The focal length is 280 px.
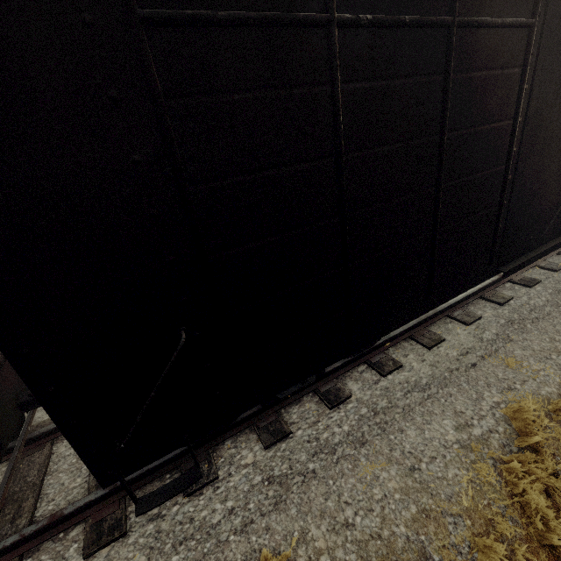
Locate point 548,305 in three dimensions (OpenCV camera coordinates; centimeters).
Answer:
(519, 48, 544)

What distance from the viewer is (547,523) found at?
285 cm

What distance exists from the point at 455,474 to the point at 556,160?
453 centimetres

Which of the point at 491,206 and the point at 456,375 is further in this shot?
the point at 456,375

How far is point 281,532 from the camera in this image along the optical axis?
2.95m

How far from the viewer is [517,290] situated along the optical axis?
19.3 ft

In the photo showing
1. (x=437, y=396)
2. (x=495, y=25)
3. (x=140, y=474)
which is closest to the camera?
(x=495, y=25)

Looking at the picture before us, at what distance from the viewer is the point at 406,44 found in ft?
7.74

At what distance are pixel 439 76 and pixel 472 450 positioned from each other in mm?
4127

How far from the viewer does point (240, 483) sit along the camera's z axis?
3318 millimetres

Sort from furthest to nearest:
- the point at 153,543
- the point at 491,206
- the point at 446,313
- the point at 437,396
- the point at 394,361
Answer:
the point at 446,313 > the point at 394,361 > the point at 437,396 > the point at 491,206 > the point at 153,543

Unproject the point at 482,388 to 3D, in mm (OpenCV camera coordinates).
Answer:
(2954, 1583, 4102)

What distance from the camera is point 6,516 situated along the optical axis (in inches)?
131

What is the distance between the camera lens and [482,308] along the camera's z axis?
5.52 m

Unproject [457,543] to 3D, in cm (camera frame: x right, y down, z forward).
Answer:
(177, 263, 281)

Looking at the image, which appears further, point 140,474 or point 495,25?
point 140,474

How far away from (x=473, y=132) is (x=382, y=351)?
3336mm

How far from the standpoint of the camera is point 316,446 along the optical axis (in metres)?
3.60

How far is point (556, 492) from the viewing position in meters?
3.17

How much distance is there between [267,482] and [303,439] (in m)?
0.66

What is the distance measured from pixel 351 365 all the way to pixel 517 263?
3021 mm

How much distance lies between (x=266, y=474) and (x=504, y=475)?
2.73m
